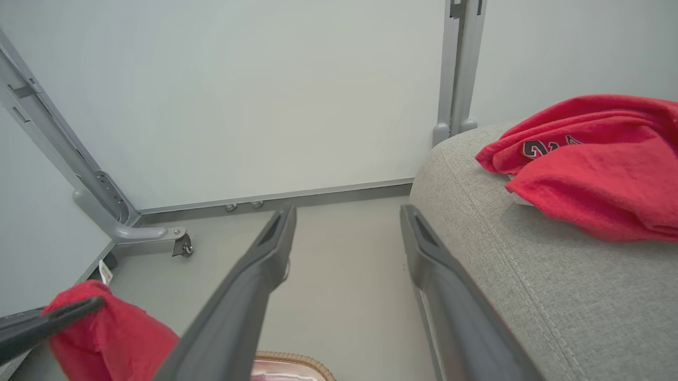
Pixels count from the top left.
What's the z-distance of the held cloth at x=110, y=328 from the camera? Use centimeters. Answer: 19.3
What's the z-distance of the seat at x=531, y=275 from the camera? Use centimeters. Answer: 20.8
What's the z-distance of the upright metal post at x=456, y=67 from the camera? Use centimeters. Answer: 63.4
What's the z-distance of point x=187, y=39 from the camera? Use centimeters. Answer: 60.0
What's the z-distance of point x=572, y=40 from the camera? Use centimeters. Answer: 57.9
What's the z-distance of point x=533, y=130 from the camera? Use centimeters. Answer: 25.6
